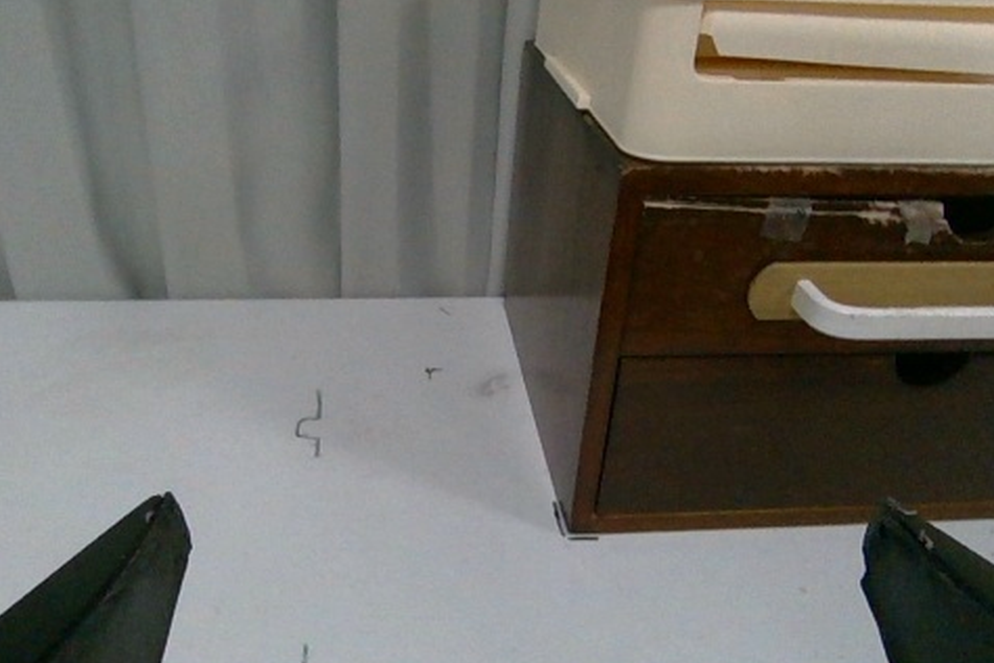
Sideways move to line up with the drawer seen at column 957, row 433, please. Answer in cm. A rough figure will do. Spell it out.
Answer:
twenty-seven centimetres right
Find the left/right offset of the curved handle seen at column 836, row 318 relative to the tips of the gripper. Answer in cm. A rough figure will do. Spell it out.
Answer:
seventeen centimetres right
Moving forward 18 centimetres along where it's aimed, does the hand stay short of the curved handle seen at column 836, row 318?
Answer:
yes
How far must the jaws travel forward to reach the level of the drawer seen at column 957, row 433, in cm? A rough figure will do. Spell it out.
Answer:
twenty-eight centimetres
